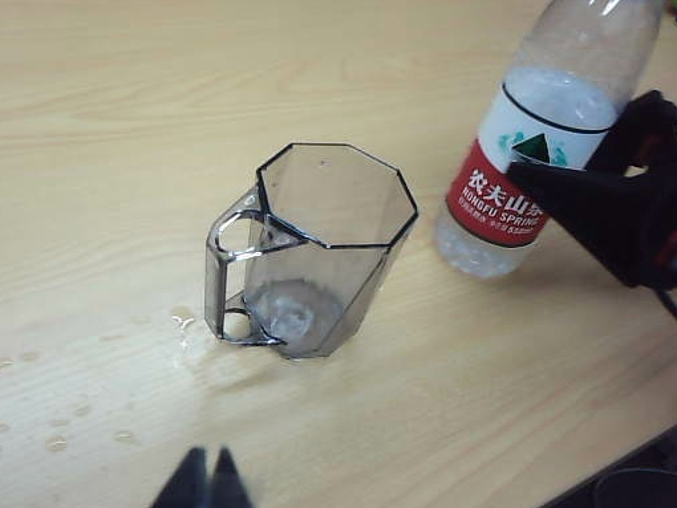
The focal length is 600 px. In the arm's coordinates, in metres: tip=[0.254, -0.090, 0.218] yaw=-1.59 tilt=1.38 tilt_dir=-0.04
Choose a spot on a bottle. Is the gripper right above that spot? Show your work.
Bottle: pixel (574, 70)
Going straight down, the gripper lands: below the image
Error right in the image: about 0.171 m
Error up in the image: about 0.252 m
Image right, in the arm's axes = (cos(yaw), sin(yaw)) = (cos(-1.59), sin(-1.59)) = (-0.019, -1.000)
Image up, in the arm's axes = (-sin(yaw), cos(yaw)) = (1.000, -0.019)
Move = error right * image right + error up * image up = 0.171 * (-0.019, -1.000) + 0.252 * (1.000, -0.019) = (0.249, -0.176) m
New position = tip + move = (0.254, -0.090) + (0.249, -0.176) = (0.503, -0.266) m
Length of the move = sqrt(0.249^2 + (-0.176)^2) = 0.305 m
Lined up (within 0.02 m)? 0.305 >= 0.02, so no
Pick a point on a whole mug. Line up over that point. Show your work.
Whole mug: pixel (329, 212)
Going straight down, the gripper lands: below the image
Error right in the image: about 0.055 m
Error up in the image: about 0.225 m
Image right, in the arm's axes = (cos(yaw), sin(yaw)) = (cos(-1.59), sin(-1.59)) = (-0.019, -1.000)
Image up, in the arm's axes = (-sin(yaw), cos(yaw)) = (1.000, -0.019)
Move = error right * image right + error up * image up = 0.055 * (-0.019, -1.000) + 0.225 * (1.000, -0.019) = (0.224, -0.059) m
New position = tip + move = (0.254, -0.090) + (0.224, -0.059) = (0.478, -0.149) m
Length of the move = sqrt(0.224^2 + (-0.059)^2) = 0.232 m
Already lined up (within 0.02 m)? 0.232 >= 0.02, so no
